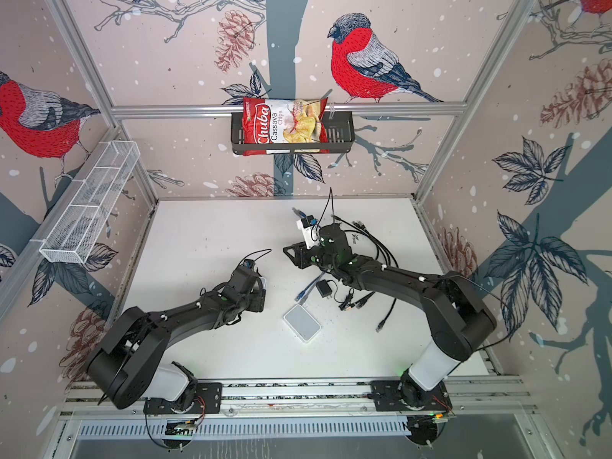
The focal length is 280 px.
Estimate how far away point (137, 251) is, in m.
1.130
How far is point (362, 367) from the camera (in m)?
0.801
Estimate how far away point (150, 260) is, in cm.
106.0
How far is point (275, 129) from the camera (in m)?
0.909
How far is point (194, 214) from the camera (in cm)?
120.2
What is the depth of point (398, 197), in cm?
128.2
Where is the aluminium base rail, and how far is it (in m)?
(510, 395), 0.758 m
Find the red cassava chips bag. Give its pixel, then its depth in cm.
(265, 120), 90.7 cm
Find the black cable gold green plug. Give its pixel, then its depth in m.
(356, 224), 1.142 m
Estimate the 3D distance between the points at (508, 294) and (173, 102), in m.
1.202
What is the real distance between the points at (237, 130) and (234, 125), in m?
0.028
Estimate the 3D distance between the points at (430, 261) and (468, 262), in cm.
11.4
